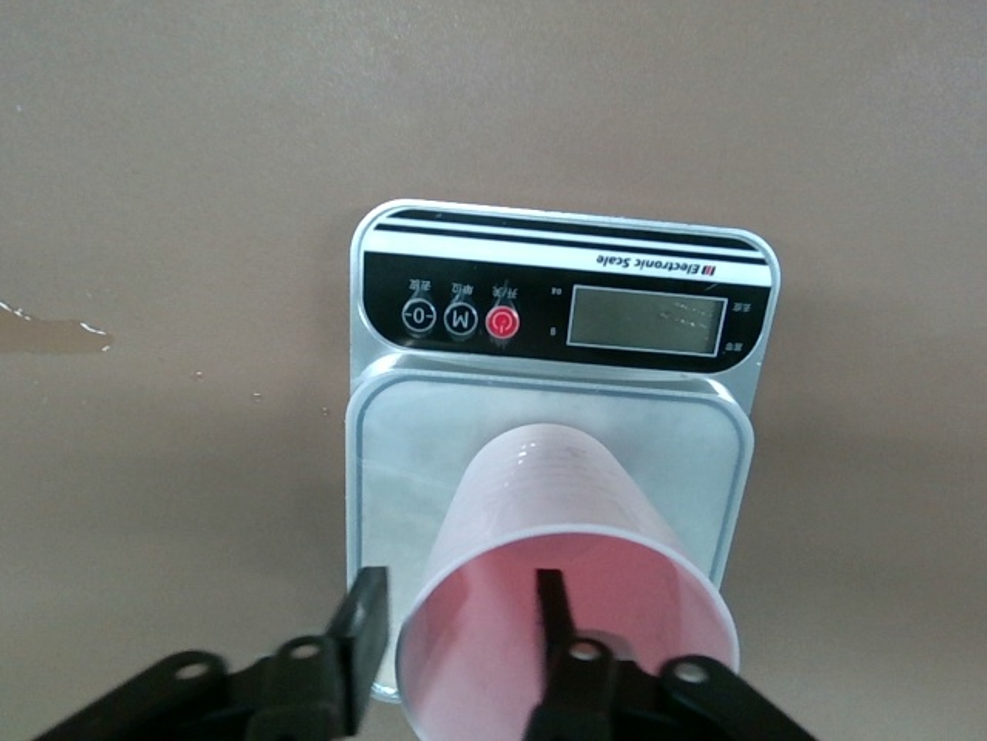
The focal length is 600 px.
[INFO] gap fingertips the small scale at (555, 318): 3.9 inches.
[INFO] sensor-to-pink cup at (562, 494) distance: 5.9 inches.
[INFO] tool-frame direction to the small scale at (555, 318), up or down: Up.
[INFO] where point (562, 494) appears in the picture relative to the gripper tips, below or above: Above.
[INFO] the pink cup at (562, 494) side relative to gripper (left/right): Right.
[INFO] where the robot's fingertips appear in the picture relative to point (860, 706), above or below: Above.
